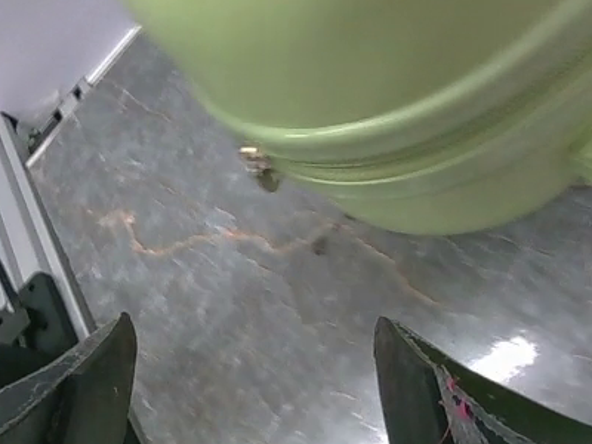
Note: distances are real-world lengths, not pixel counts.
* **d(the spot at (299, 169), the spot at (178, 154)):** 232 mm.
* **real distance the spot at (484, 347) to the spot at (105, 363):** 198 mm.
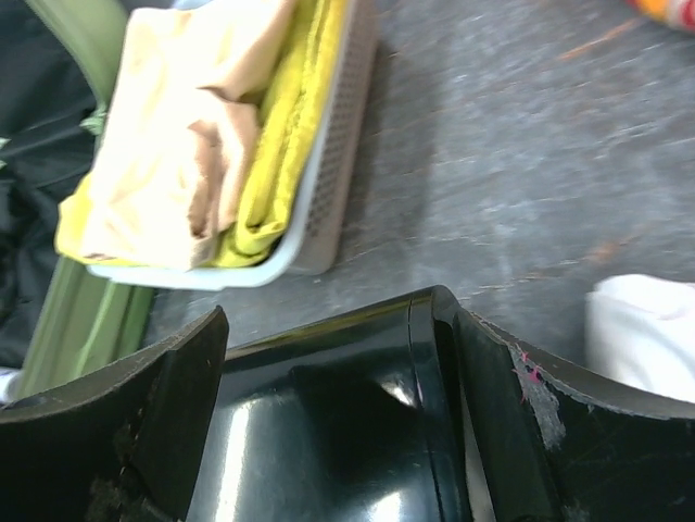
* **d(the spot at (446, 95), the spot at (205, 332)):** 337 mm.
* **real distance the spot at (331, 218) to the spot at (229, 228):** 103 mm.
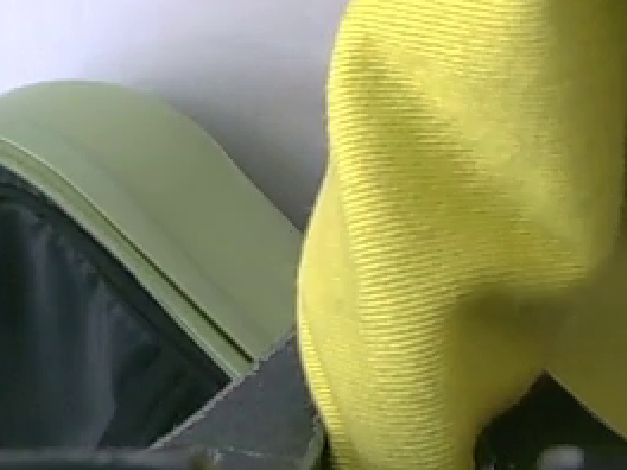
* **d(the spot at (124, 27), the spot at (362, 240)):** 375 mm.
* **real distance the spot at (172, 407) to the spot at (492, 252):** 334 mm.
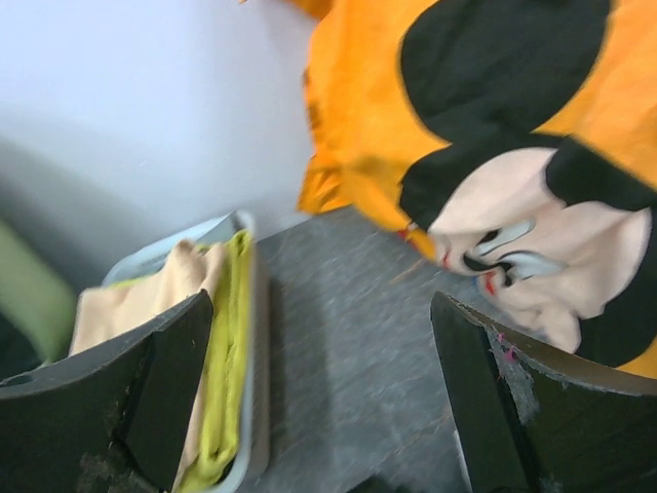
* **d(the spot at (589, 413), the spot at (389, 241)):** 490 mm.
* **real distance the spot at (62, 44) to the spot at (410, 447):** 560 mm.
